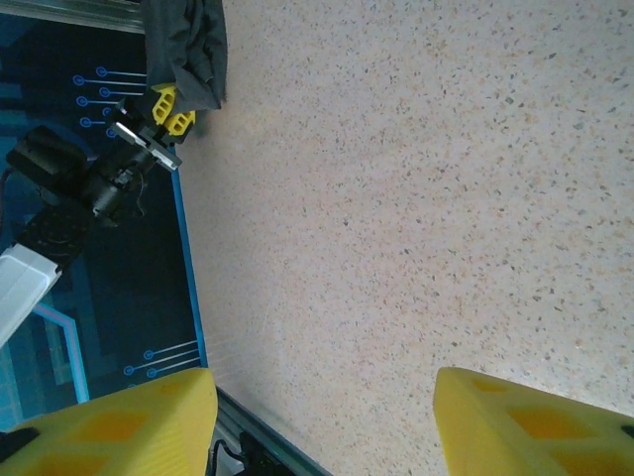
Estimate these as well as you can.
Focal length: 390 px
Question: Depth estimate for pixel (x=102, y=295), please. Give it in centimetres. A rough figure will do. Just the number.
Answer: 71

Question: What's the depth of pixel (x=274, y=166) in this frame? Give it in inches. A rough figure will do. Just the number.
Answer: 17

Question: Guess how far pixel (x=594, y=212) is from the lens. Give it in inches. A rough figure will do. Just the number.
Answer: 8

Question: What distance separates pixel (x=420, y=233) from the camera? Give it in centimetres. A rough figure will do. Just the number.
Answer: 28

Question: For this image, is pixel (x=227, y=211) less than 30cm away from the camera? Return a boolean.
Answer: false

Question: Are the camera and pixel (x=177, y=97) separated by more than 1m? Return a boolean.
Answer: false

